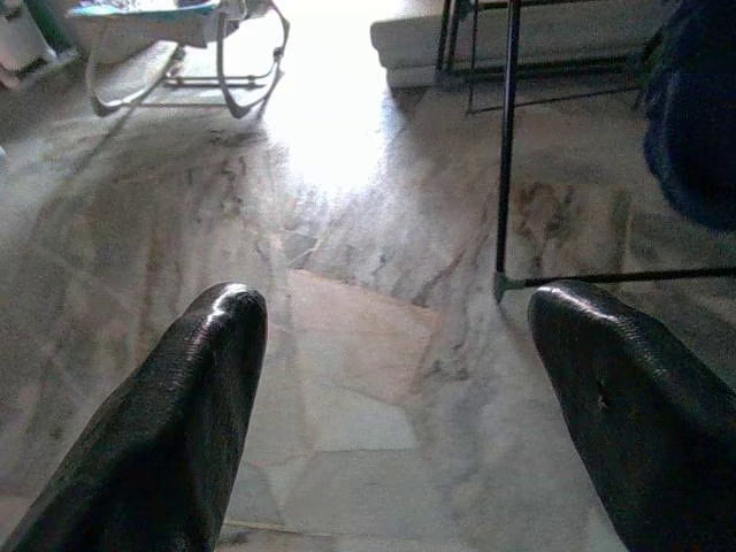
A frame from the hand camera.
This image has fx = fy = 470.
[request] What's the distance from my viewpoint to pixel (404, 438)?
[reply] Somewhere near 71.1 cm.
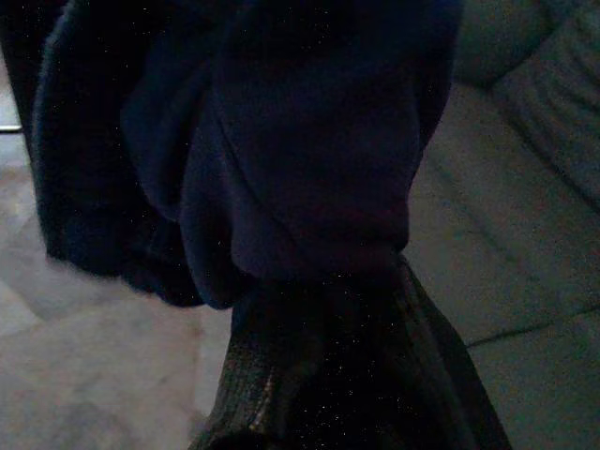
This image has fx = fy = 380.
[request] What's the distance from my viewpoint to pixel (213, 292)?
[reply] Somewhere near 7.6 cm.
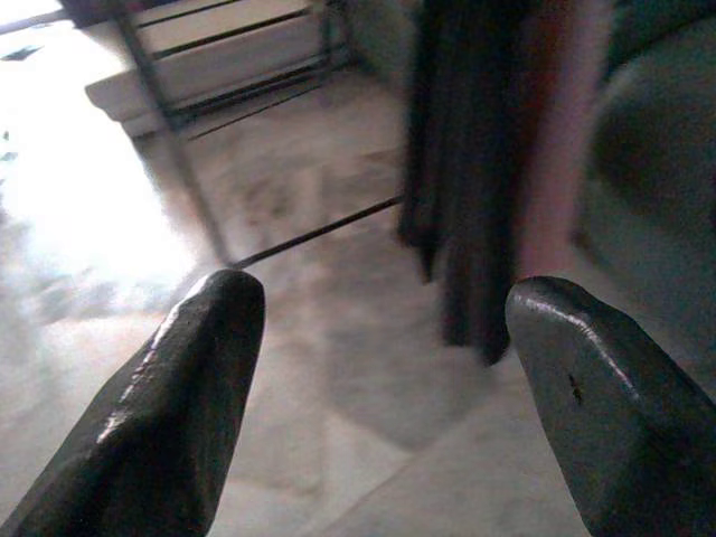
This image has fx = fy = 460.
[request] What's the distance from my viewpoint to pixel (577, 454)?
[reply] Somewhere near 7.4 cm.
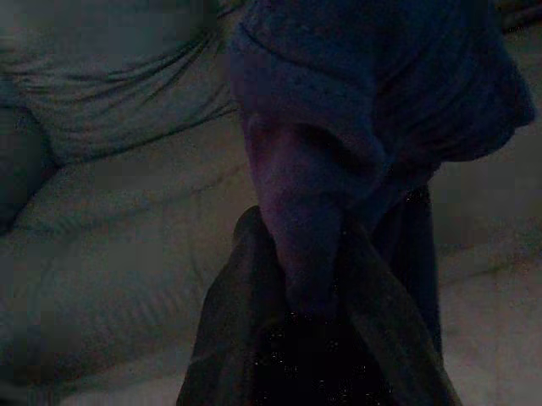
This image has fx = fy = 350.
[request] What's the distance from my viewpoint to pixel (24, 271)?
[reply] Somewhere near 52.9 cm.
